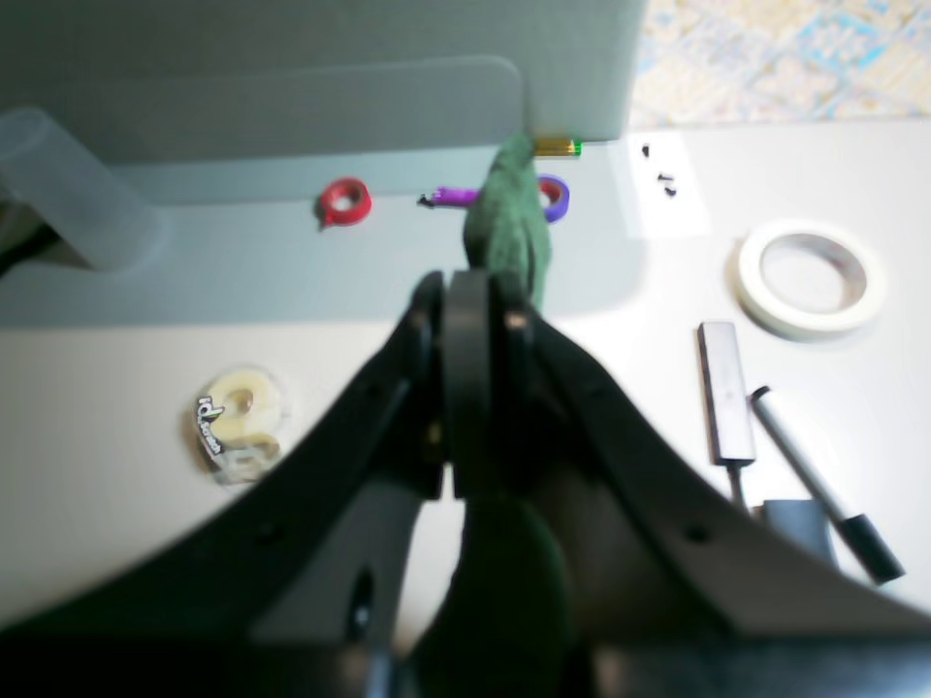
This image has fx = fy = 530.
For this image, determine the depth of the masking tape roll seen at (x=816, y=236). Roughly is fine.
48 cm.
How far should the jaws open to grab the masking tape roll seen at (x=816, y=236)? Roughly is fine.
Looks like 12 cm.
